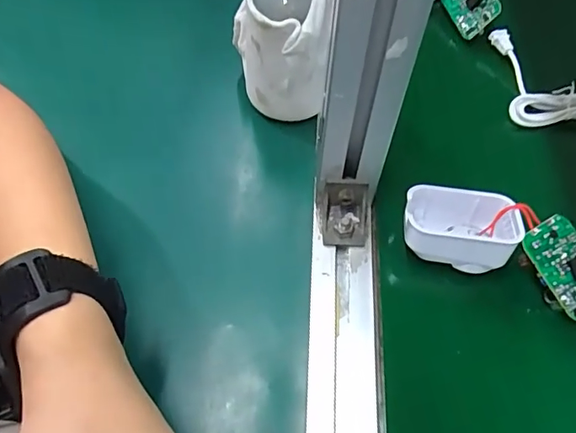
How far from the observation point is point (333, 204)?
33.7 centimetres

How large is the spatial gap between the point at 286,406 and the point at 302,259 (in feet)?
0.309

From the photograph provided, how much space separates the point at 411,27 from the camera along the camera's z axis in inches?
8.66

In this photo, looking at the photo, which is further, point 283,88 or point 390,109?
point 283,88

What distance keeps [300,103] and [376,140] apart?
0.097 metres

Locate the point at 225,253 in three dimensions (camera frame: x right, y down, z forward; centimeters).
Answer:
(-4.2, 2.6, 33.2)

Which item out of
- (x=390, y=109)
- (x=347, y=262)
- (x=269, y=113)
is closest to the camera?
(x=390, y=109)

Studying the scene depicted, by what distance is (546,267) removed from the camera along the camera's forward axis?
0.988ft

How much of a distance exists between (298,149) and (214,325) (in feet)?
0.478

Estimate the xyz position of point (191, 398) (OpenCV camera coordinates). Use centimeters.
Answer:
(-5.6, 10.5, 28.0)

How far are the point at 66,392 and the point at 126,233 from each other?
6.81 inches

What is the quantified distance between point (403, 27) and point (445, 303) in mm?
204

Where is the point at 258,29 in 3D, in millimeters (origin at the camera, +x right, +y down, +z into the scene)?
(-19, -120, 321)

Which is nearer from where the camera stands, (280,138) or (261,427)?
(261,427)

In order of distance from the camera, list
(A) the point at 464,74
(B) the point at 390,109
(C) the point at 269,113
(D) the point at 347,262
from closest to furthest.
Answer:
(B) the point at 390,109
(D) the point at 347,262
(C) the point at 269,113
(A) the point at 464,74

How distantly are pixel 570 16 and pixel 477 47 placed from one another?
24.7 cm

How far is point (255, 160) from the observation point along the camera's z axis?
37.5 cm

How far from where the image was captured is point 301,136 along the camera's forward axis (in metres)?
0.379

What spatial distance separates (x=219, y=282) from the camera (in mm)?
322

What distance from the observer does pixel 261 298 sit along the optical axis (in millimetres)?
313

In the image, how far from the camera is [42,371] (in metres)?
0.179

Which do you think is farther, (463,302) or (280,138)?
(280,138)

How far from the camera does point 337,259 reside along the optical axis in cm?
32.5
